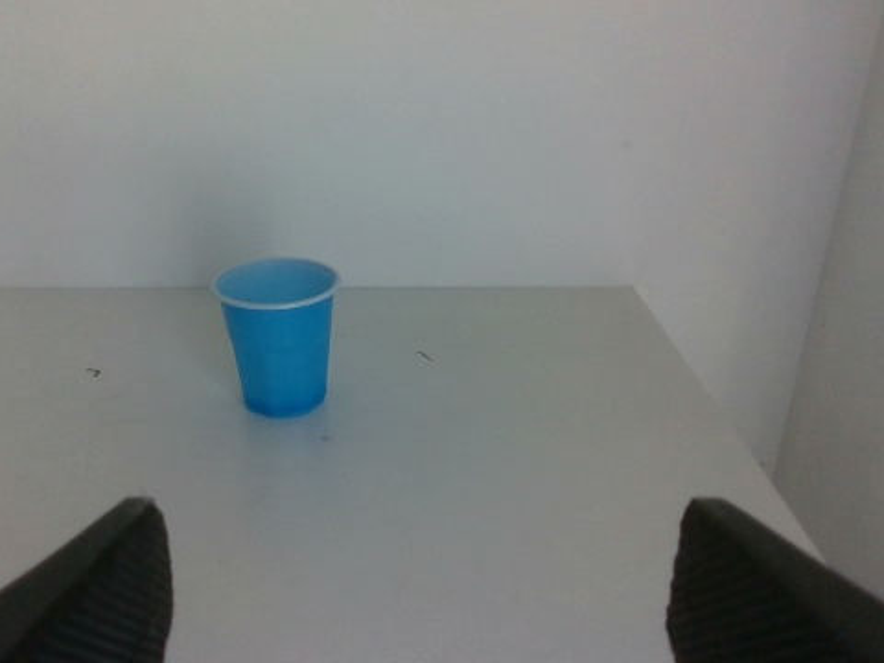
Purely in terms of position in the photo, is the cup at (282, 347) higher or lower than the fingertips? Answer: Higher
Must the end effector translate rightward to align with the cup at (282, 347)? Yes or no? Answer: No
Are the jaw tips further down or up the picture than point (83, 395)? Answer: Down
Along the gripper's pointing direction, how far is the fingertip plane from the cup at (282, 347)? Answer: 32.6 cm
